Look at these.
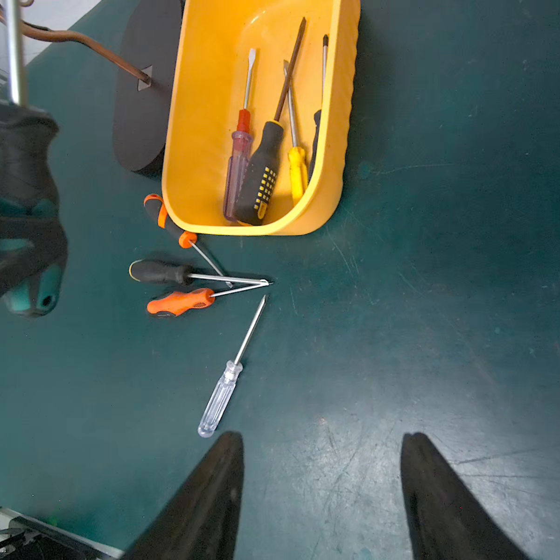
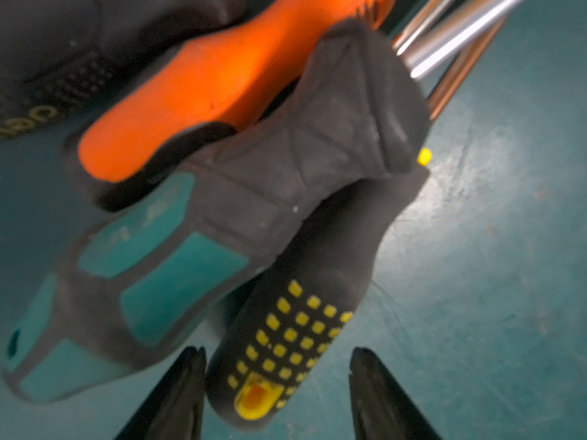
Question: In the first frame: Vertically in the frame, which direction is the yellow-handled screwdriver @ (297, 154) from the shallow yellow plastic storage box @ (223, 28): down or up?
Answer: down

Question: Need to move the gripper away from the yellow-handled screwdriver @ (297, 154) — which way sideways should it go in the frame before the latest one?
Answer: right

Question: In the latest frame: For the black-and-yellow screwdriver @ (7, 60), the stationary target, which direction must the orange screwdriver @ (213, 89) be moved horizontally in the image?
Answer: left

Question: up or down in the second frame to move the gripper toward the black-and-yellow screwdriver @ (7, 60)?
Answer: up

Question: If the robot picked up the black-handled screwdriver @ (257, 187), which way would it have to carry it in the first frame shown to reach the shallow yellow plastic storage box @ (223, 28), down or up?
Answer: up

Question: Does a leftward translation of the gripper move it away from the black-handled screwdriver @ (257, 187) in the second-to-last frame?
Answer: no

